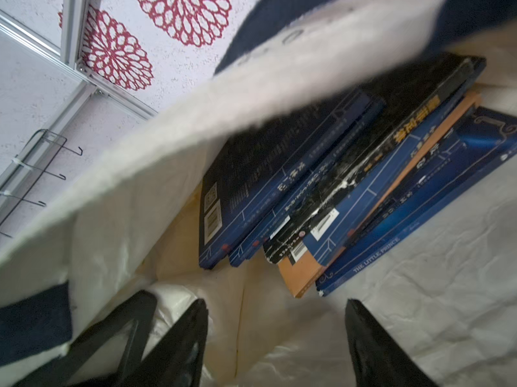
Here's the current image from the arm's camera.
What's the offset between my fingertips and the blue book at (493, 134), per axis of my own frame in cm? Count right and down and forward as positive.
[+16.6, -4.8, +10.6]
